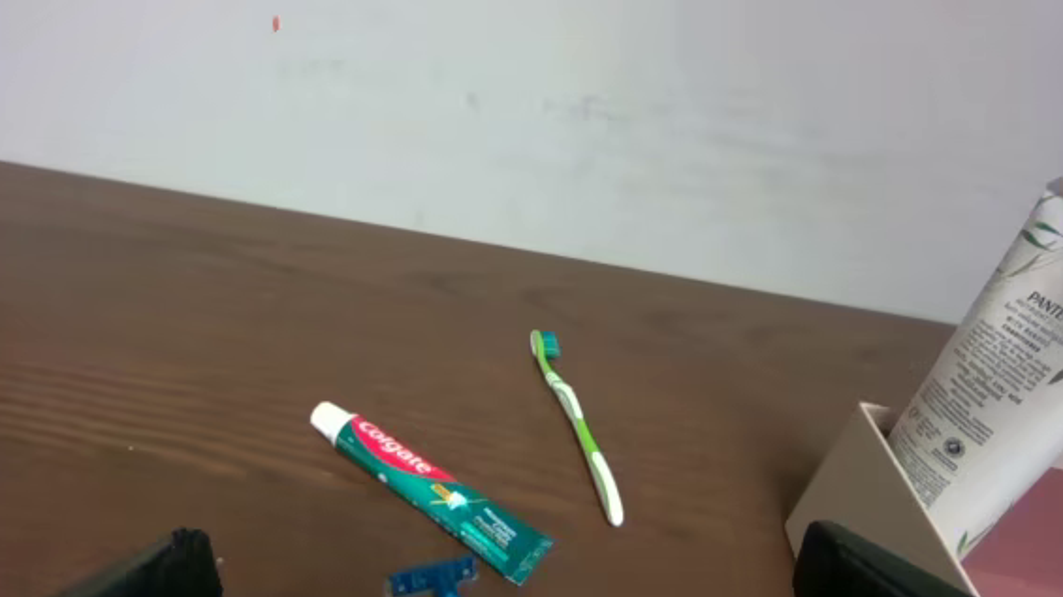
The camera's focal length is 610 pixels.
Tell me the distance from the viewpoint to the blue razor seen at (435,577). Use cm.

Somewhere near 28.0 centimetres.

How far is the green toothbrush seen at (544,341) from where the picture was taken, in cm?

The depth is 45.3 centimetres.

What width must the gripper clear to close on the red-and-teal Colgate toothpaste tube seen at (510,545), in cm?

It's about 2.3 centimetres across.

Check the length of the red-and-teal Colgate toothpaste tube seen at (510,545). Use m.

I'd guess 0.144 metres.

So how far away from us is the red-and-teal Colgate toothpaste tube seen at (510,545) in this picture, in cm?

Roughly 29.2 centimetres from the viewpoint.

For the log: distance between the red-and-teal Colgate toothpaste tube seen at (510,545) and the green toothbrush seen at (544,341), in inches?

Around 7.5 inches, point to point.

